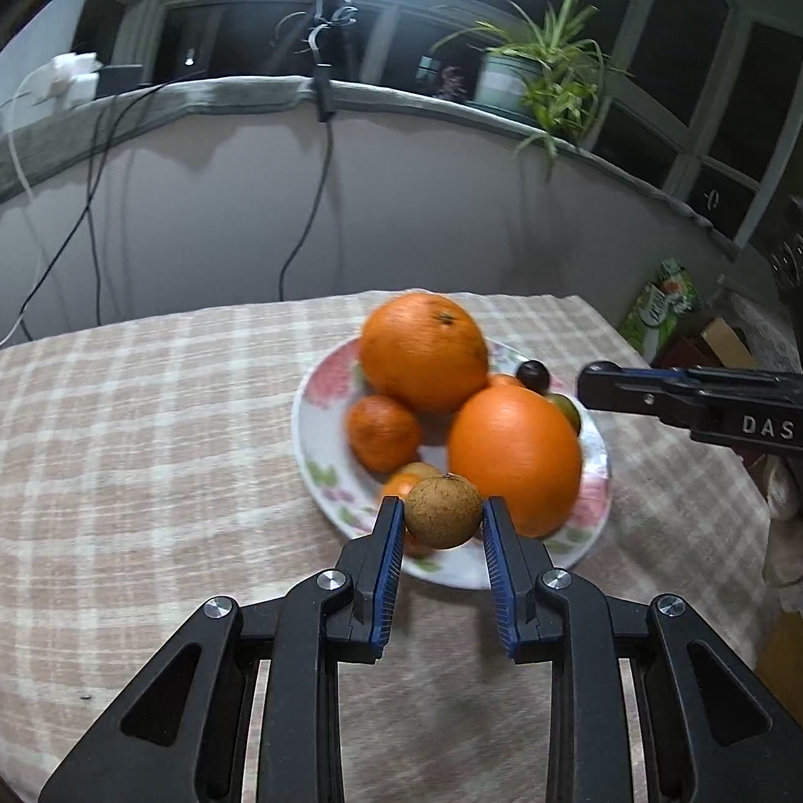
Is the small round brown fruit located at column 443, row 508's width under 6 cm? True or false?
true
When you look at this photo, can you tell me which of the two, the small round brown fruit located at column 443, row 508 or the pink-and-white checked cloth, is positioned farther away from the camera that took it?
the pink-and-white checked cloth
For the log: distance between the plate located at column 346, row 491 and the small round brown fruit located at column 443, row 508?
around 6.8 cm
what depth is the plate at
around 16.3 cm
